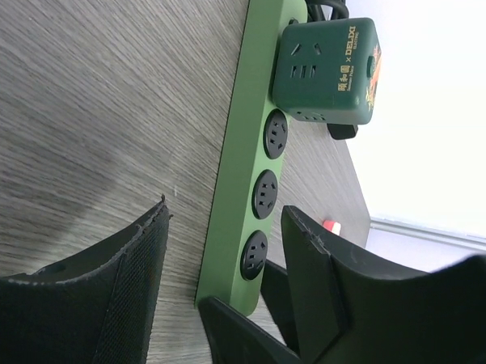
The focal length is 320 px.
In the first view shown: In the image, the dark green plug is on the right.
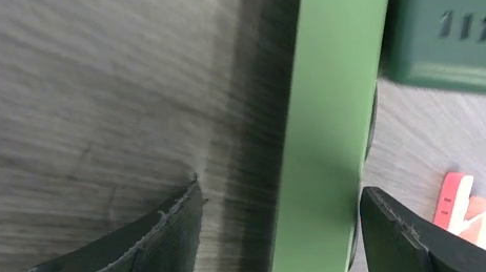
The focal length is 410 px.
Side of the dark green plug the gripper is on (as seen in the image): left
